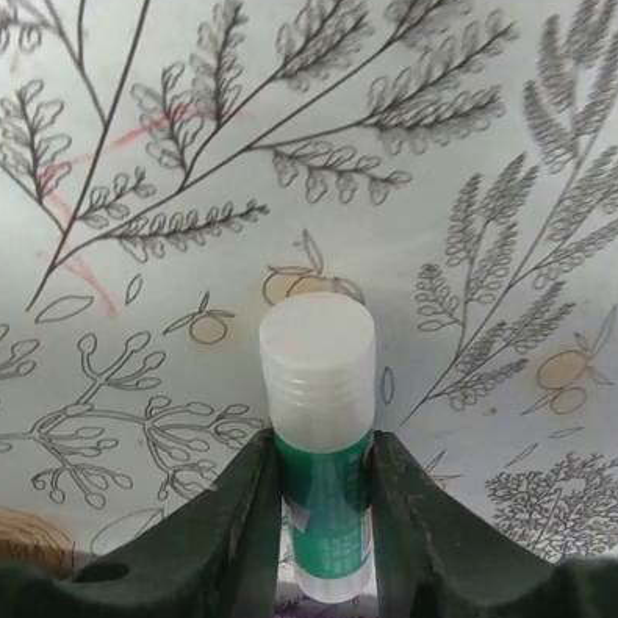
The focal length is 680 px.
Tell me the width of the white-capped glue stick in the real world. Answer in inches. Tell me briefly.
Just about 0.7 in.
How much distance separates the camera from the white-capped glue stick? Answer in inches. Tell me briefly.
4.5 in.
